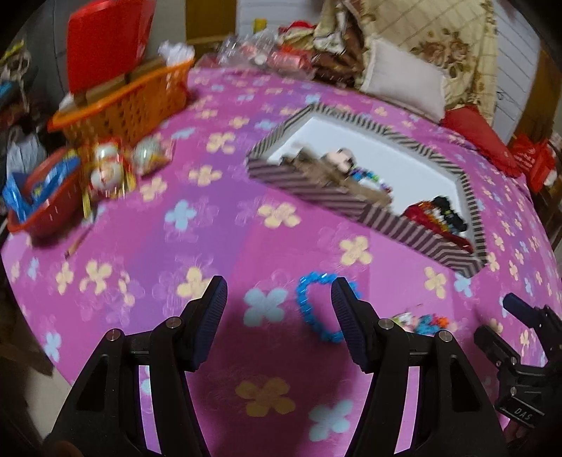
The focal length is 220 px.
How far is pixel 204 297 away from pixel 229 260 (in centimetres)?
10.6

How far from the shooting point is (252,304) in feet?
0.58

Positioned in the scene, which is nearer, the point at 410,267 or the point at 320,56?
the point at 410,267

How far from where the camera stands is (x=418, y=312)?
0.17 meters

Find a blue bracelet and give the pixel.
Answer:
(318, 309)

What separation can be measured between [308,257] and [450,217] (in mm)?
215

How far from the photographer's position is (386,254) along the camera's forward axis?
0.705 ft

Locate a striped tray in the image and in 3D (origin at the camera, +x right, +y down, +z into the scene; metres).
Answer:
(415, 230), at (0.146, 0.001, 0.198)

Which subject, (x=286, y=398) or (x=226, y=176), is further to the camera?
(x=226, y=176)

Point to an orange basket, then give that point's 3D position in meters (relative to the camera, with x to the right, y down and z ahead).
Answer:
[130,102], at (-0.245, -0.212, 0.250)

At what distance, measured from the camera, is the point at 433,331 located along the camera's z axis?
15.3 centimetres

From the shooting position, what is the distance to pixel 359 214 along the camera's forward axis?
22.5cm

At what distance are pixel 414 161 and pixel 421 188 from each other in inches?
3.27

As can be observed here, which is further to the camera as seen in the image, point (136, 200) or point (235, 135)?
point (235, 135)

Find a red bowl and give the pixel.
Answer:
[42,211]

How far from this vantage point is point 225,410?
0.390ft

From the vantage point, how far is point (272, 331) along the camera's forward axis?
0.16m

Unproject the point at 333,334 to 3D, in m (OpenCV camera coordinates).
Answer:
(0.045, 0.085, 0.158)

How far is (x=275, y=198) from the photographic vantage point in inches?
9.92

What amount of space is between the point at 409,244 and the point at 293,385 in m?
0.19

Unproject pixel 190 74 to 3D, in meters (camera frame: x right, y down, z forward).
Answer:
(-0.290, -0.517, 0.539)
